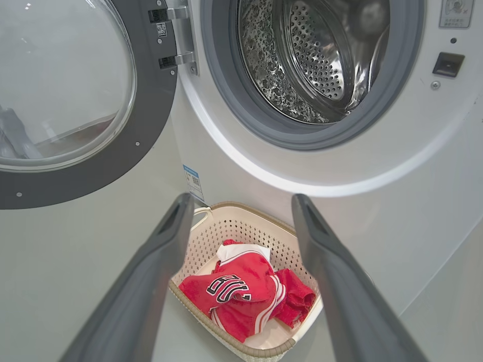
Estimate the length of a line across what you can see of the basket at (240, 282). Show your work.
Actual size ≈ 22.3 cm
Opposite edges: (204, 326), (288, 226)
Apparent size = √((288 − 204)² + (326 − 226)²) = 131 px
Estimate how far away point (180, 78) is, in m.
0.48
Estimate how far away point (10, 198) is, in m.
0.37
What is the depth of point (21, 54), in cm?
27.5
